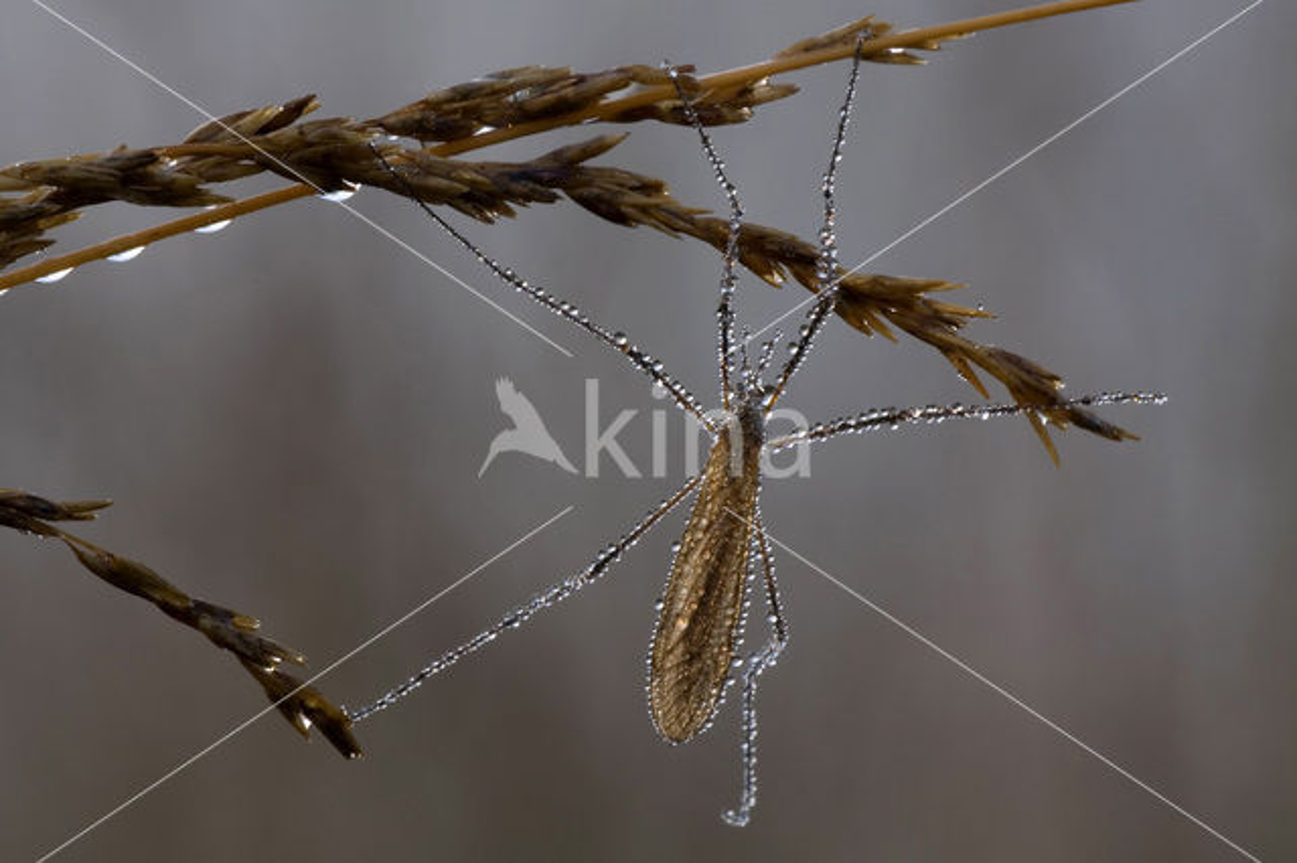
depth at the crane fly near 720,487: 8.3 centimeters.
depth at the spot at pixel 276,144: 7.1 centimeters.
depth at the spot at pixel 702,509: 8.2 centimeters.
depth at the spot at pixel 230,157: 7.1 centimeters.
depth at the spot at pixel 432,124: 7.2 centimeters.
